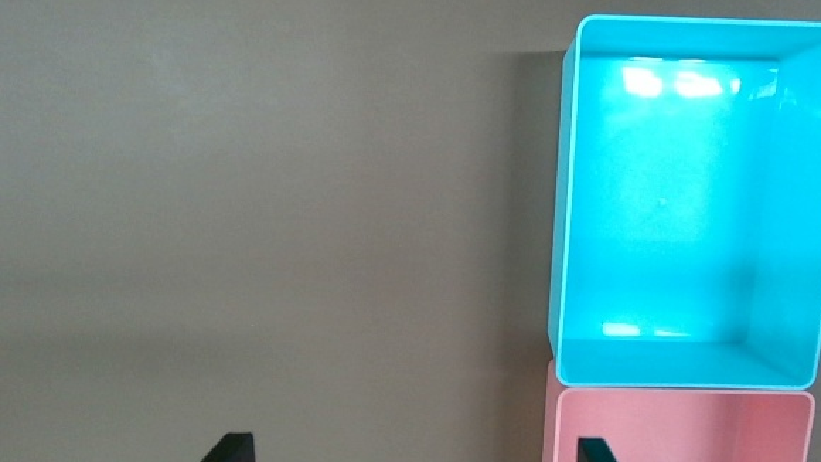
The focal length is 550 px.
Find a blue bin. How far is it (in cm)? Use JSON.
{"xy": [705, 129], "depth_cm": 55.7}
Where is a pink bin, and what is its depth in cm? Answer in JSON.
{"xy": [722, 455], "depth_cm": 61.4}
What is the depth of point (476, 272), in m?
0.580
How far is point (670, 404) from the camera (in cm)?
60.3
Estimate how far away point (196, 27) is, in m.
0.535
